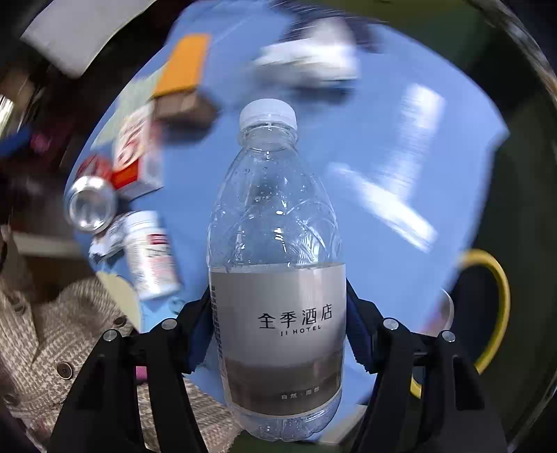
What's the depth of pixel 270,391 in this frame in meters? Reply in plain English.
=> From the lens, pixel 270,391 is about 0.068 m away.
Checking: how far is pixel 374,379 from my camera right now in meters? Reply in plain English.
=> In this image, the depth of pixel 374,379 is roughly 0.163 m.
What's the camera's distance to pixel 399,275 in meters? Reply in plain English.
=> The camera's distance to pixel 399,275 comes out to 0.175 m.
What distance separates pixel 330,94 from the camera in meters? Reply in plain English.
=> The camera depth at pixel 330,94 is 0.207 m.
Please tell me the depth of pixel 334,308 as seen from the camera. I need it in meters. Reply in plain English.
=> The camera depth at pixel 334,308 is 0.081 m.
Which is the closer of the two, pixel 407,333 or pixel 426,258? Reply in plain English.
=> Checking pixel 407,333 against pixel 426,258, the one with less depth is pixel 407,333.
